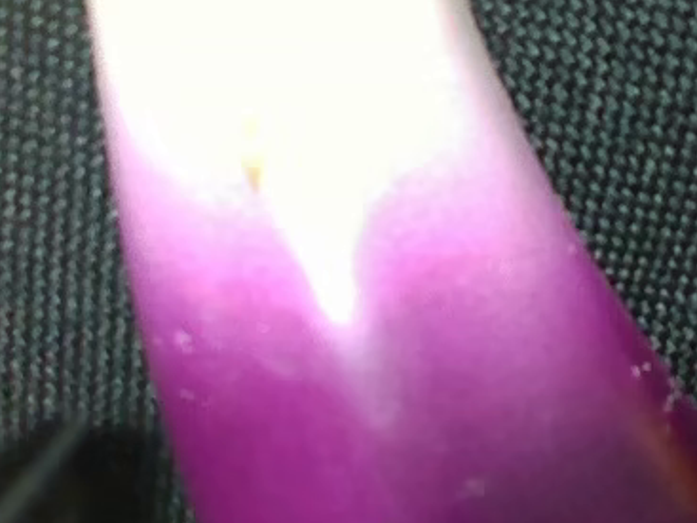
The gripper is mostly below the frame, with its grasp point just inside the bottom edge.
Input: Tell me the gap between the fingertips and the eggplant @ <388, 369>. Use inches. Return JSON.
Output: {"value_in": 1.4}
